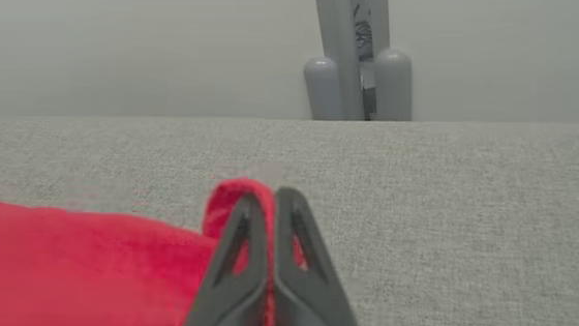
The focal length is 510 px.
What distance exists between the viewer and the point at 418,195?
246 mm

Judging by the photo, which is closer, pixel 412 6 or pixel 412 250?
pixel 412 250

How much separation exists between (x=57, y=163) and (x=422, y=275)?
24.3 centimetres

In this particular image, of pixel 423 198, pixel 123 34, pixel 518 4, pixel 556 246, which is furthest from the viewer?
pixel 123 34

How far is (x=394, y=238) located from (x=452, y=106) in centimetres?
35.8

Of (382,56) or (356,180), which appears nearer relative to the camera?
(356,180)

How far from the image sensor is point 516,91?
0.52 metres

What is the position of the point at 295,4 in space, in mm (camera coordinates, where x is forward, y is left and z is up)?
(511, -4, 160)

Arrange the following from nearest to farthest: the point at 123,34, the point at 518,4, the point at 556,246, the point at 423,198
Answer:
1. the point at 556,246
2. the point at 423,198
3. the point at 518,4
4. the point at 123,34

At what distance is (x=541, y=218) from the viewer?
0.727ft

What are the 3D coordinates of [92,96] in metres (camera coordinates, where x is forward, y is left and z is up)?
(0.663, 0.263, 0.089)

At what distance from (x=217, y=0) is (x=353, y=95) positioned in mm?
175

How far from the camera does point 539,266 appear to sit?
7.93 inches

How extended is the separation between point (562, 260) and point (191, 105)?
494 millimetres

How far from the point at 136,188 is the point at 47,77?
1.509ft

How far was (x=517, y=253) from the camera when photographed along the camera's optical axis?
0.685 ft

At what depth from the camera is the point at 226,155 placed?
0.30m

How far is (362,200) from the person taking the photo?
25.0 centimetres

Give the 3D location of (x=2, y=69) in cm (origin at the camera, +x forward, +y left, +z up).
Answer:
(67.0, 39.2, 12.8)

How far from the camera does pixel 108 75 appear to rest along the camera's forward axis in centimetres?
63.2

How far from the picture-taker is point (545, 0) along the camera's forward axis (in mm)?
454

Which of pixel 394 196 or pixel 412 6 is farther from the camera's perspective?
pixel 412 6

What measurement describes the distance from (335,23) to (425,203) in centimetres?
31.6
